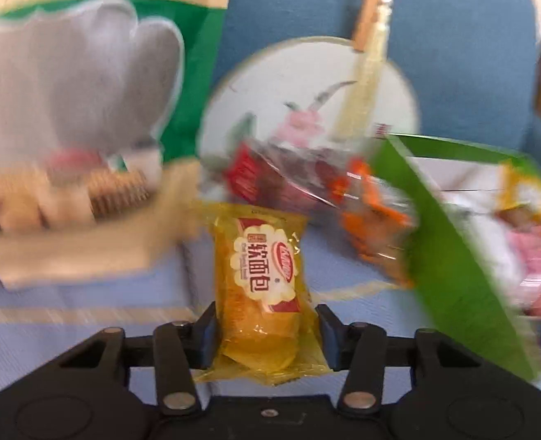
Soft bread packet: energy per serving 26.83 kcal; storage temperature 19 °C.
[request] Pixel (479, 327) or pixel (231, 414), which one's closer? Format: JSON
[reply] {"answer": "pixel (231, 414)"}
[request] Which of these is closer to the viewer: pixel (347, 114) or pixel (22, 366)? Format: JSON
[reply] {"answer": "pixel (22, 366)"}
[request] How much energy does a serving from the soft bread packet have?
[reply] A serving has 26.83 kcal of energy.
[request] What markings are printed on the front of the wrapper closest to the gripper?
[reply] It has a cream and dark red label with large Chinese characters and a red oval logo.
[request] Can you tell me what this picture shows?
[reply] A black gripper is positioned around a yellow packet of soft bread, with a green box, other wrapped items and a bag blurred in the background.
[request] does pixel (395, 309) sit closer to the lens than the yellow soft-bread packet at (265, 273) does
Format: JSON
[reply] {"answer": false}
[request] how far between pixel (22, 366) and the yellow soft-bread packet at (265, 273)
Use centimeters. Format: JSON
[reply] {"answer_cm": 13.8}
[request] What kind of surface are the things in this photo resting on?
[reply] They are resting on a bluish-grey surface that has some pale lines across it.
